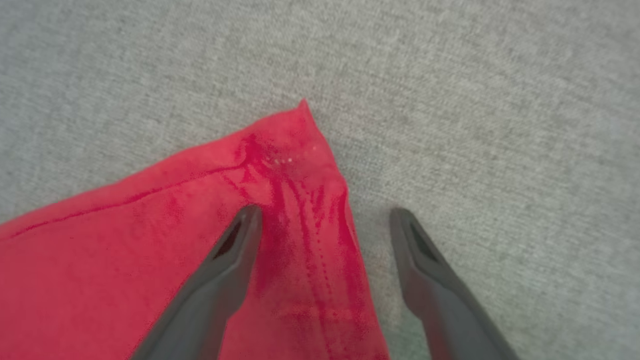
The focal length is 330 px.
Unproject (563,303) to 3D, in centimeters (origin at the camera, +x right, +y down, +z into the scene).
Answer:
(7.2, 3.6, 9.5)

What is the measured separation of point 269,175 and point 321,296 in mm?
41

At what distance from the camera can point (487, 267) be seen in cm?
9.7

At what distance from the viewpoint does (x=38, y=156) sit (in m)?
0.109

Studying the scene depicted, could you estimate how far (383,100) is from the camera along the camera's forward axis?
0.325 feet

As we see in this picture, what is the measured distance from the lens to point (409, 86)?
0.323 ft

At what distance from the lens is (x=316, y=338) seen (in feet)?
0.333

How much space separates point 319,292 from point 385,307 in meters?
0.021

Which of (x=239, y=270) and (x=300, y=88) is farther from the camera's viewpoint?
(x=300, y=88)

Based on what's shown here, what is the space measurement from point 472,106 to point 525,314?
0.209 feet

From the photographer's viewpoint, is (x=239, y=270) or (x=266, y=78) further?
(x=266, y=78)

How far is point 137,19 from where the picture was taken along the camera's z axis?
10.5 cm

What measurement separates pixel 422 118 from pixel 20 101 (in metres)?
0.136

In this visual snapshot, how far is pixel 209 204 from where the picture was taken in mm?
103

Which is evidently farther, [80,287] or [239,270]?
[80,287]

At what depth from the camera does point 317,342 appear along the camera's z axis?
0.333 ft

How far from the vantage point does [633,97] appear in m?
0.095

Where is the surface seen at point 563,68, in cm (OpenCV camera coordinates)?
(7.2, -3.3, 9.6)

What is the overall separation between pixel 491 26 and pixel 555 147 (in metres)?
0.040

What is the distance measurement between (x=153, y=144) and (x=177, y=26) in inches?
1.54

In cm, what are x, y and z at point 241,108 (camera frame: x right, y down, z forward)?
(-2.5, -2.2, 10.2)
